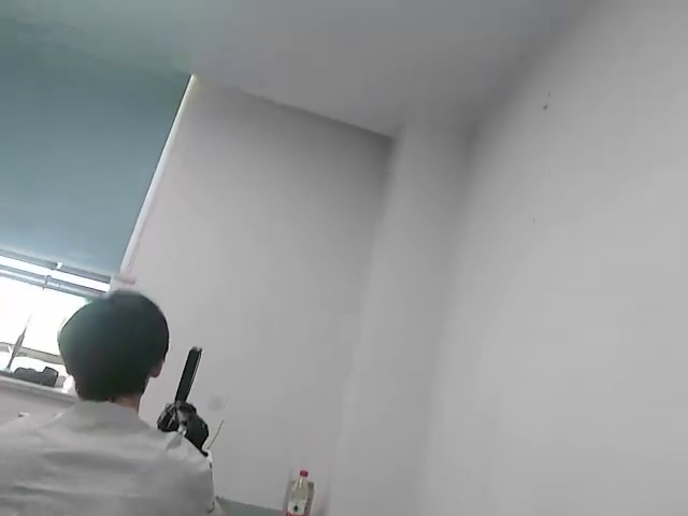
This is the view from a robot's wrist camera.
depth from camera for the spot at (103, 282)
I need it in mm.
~2206 millimetres.
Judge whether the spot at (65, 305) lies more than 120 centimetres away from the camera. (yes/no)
Yes.
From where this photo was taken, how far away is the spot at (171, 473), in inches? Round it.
~28 inches.
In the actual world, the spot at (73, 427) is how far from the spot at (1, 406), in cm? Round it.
~155 centimetres.
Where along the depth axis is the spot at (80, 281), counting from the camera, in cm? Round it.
~220 centimetres.
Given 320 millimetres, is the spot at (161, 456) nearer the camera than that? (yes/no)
No.
